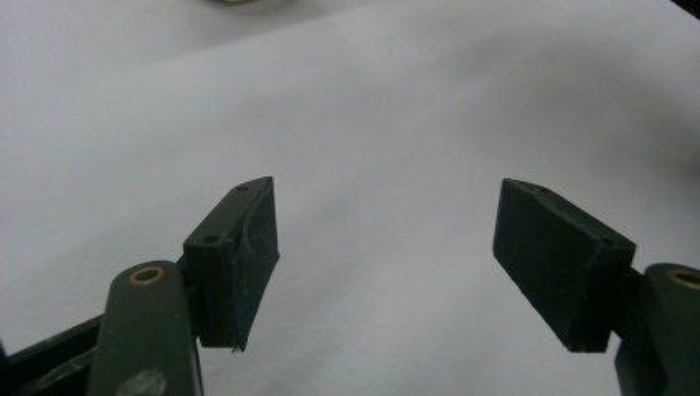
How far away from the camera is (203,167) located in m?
0.172

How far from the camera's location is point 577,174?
0.236 m

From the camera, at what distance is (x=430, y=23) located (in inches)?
10.93

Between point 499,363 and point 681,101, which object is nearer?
point 499,363

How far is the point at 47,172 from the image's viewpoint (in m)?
0.152

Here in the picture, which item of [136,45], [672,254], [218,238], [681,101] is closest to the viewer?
[218,238]

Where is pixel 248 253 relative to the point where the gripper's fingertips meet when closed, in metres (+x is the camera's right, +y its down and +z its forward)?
(-0.033, 0.010, -0.031)

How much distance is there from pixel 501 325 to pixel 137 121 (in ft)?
0.662

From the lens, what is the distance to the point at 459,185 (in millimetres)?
206

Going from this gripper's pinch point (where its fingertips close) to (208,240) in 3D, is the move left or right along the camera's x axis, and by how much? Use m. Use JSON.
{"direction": "left", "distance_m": 0.038}

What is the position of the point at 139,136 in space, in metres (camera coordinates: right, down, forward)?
(-0.101, -0.030, 0.171)

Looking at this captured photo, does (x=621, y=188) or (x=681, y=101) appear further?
(x=681, y=101)

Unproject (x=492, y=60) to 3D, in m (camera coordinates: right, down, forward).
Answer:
(0.110, -0.107, 0.275)

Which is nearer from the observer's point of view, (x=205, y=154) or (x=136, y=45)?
(x=205, y=154)

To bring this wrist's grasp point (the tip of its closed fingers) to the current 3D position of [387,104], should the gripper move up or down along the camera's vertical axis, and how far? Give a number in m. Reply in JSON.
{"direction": "up", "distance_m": 0.060}

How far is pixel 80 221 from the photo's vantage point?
146 millimetres

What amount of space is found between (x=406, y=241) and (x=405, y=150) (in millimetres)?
57

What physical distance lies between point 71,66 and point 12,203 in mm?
78

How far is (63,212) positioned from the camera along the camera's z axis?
146 millimetres

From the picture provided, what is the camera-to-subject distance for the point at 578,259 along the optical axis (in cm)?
7.4

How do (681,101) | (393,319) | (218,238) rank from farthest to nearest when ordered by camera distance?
(681,101) > (393,319) > (218,238)

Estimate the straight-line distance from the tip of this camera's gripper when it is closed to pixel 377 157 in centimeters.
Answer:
9.3

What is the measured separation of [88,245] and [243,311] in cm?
10.5

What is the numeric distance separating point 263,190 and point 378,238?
9.3 cm

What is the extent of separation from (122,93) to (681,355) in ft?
0.725

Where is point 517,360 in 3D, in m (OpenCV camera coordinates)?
(0.077, 0.075, 0.164)

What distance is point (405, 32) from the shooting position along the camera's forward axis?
10.40 inches
